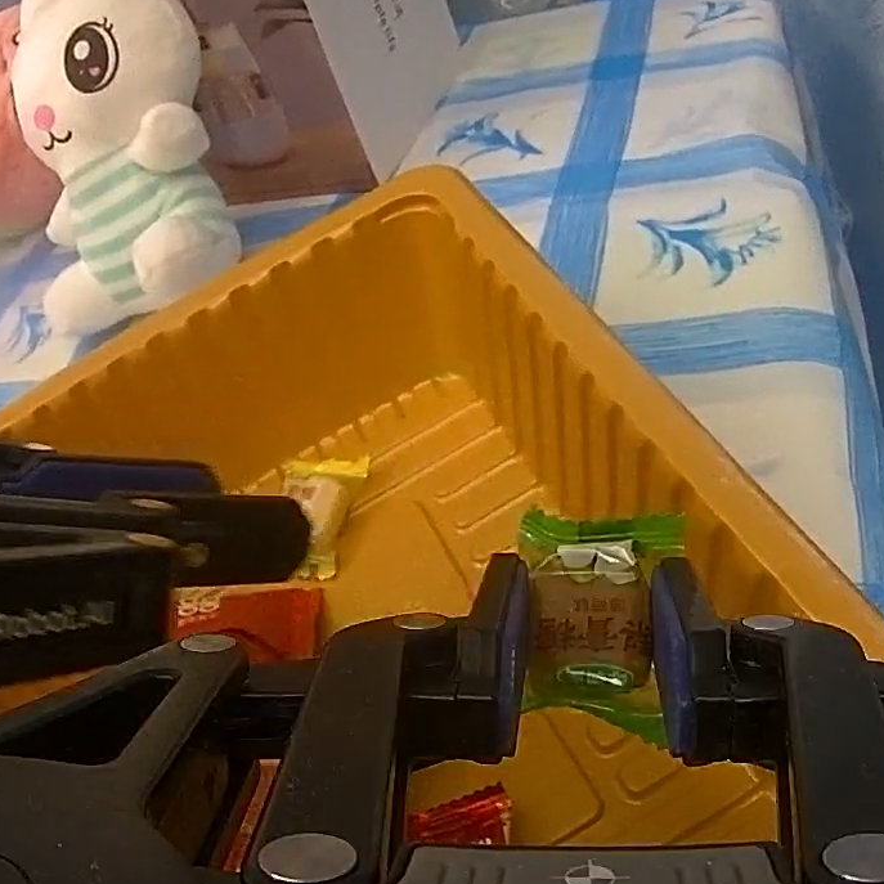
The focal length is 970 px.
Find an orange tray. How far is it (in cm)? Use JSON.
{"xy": [592, 387], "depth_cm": 24.0}
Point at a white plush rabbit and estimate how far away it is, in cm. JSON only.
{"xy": [116, 104], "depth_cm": 36.4}
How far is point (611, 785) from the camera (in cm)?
22.6
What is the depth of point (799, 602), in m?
0.181
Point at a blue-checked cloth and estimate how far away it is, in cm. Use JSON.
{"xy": [695, 182], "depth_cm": 40.5}
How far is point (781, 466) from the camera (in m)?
0.287
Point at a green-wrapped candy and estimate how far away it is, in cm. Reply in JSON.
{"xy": [592, 619], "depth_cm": 13.7}
